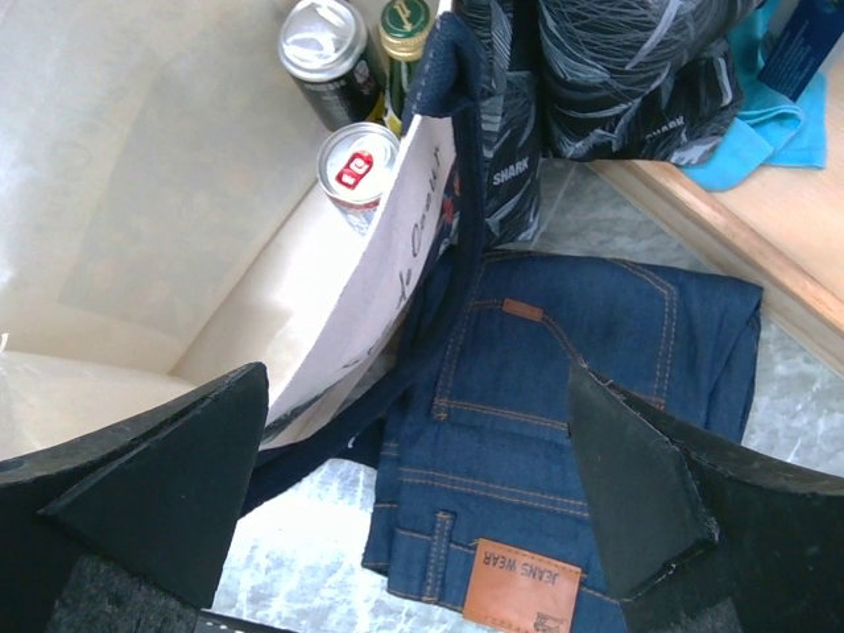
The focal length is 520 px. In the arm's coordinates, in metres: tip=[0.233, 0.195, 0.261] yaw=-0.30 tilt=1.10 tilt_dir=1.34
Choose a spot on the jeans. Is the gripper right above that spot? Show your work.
Jeans: at (476, 464)
Going straight down, the gripper lands at: (471, 408)
Gap right in the picture ≈ 0.002 m
Gap up in the picture ≈ -0.038 m
Picture right, in the arm's axes = (cos(yaw), sin(yaw)) = (cos(-0.30), sin(-0.30)) = (0.955, -0.296)
Picture up, in the arm's axes = (-sin(yaw), cos(yaw)) = (0.296, 0.955)
Move = gap right × picture right + gap up × picture up = 0.002 × (0.955, -0.296) + (-0.038) × (0.296, 0.955) = (-0.009, -0.037) m
Target = tip + move = (0.233, 0.195) + (-0.009, -0.037) = (0.224, 0.158) m
Distance to move = √((-0.009)² + (-0.037)²) = 0.038 m
Lined up (within 0.02 m)? 0.038 ≥ 0.02, so no
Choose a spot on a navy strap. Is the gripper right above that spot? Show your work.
Navy strap: at (450, 69)
Going straight down, the gripper lands at: (471, 408)
Gap right in the picture ≈ 0.012 m (measured in the arm's xy plane; from this camera angle, the point appears left of the landing spot)
Gap up in the picture ≈ 0.102 m
Picture right, in the arm's axes = (cos(yaw), sin(yaw)) = (cos(-0.30), sin(-0.30)) = (0.955, -0.296)
Picture up, in the arm's axes = (-sin(yaw), cos(yaw)) = (0.296, 0.955)
Move = gap right × picture right + gap up × picture up = 0.012 × (0.955, -0.296) + 0.102 × (0.296, 0.955) = (0.042, 0.094) m
Target = tip + move = (0.233, 0.195) + (0.042, 0.094) = (0.275, 0.289) m
Distance to move = √(0.042² + 0.094²) = 0.103 m
Lined up (within 0.02 m)? 0.103 ≥ 0.02, so no
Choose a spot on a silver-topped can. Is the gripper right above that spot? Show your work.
Silver-topped can: at (356, 161)
Going straight down, the gripper lands at: (471, 408)
Gap right in the picture ≈ -0.056 m
Gap up in the picture ≈ 0.138 m
Picture right, in the arm's axes = (cos(yaw), sin(yaw)) = (cos(-0.30), sin(-0.30)) = (0.955, -0.296)
Picture up, in the arm's axes = (-sin(yaw), cos(yaw)) = (0.296, 0.955)
Move = gap right × picture right + gap up × picture up = -0.056 × (0.955, -0.296) + 0.138 × (0.296, 0.955) = (-0.013, 0.148) m
Target = tip + move = (0.233, 0.195) + (-0.013, 0.148) = (0.220, 0.343) m
Distance to move = √((-0.013)² + 0.148²) = 0.149 m
Lined up (within 0.02 m)? 0.149 ≥ 0.02, so no
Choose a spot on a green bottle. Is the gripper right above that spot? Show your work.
Green bottle: at (400, 23)
Going straight down, the gripper lands at: (471, 408)
Gap right in the picture ≈ -0.019 m
Gap up in the picture ≈ 0.180 m
Picture right, in the arm's axes = (cos(yaw), sin(yaw)) = (cos(-0.30), sin(-0.30)) = (0.955, -0.296)
Picture up, in the arm's axes = (-sin(yaw), cos(yaw)) = (0.296, 0.955)
Move = gap right × picture right + gap up × picture up = -0.019 × (0.955, -0.296) + 0.180 × (0.296, 0.955) = (0.035, 0.178) m
Target = tip + move = (0.233, 0.195) + (0.035, 0.178) = (0.268, 0.373) m
Distance to move = √(0.035² + 0.178²) = 0.181 m
Lined up (within 0.02 m)? 0.181 ≥ 0.02, so no
